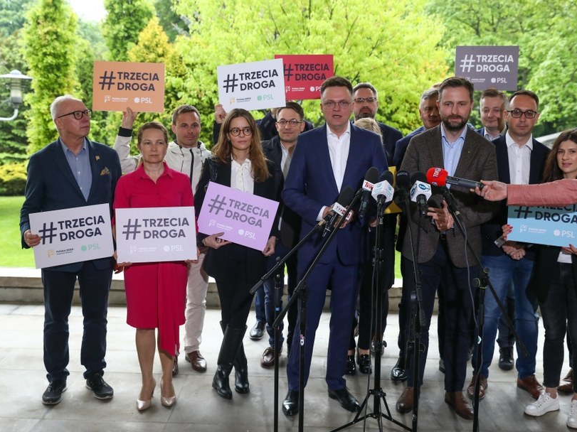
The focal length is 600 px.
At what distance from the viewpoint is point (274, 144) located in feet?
16.0

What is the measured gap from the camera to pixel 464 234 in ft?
9.23

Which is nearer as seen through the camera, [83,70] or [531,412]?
[531,412]

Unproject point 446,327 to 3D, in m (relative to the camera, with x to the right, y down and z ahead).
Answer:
(1.06, 0.75, 4.02)

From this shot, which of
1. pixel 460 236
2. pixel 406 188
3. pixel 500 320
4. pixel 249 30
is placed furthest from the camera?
pixel 249 30

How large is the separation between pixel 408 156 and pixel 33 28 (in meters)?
15.7

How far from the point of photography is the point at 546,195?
3435 mm

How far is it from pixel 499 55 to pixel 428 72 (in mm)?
7191

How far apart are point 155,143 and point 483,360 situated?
278 centimetres

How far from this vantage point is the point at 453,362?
403cm

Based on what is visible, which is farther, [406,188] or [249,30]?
[249,30]

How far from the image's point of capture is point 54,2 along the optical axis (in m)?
16.8

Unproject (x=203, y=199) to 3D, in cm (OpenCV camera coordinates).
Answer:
(-61, -12, 429)

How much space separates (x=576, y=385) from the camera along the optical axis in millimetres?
3930

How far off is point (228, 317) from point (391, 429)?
1.32 m

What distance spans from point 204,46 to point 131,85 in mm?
10644

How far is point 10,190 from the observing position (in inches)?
875

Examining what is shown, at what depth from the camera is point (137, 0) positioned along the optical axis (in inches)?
773

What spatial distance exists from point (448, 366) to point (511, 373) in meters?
1.06

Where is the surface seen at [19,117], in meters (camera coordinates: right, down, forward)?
(-10.16, -3.72, 22.91)

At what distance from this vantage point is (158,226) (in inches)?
156

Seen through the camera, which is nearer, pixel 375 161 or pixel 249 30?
pixel 375 161

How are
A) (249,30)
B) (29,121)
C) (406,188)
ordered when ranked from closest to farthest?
(406,188) < (249,30) < (29,121)
